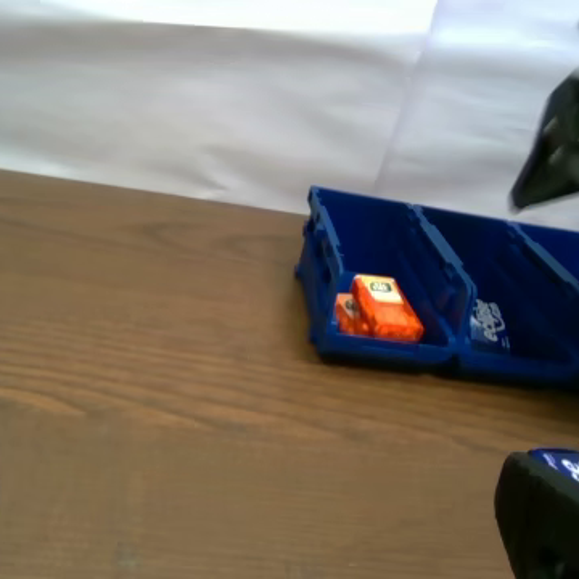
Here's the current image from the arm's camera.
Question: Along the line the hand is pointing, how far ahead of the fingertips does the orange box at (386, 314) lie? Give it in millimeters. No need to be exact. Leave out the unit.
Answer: 270

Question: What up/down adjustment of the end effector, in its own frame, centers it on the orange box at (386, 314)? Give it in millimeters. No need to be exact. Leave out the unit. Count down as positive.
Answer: 112

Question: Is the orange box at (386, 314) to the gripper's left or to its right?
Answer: right

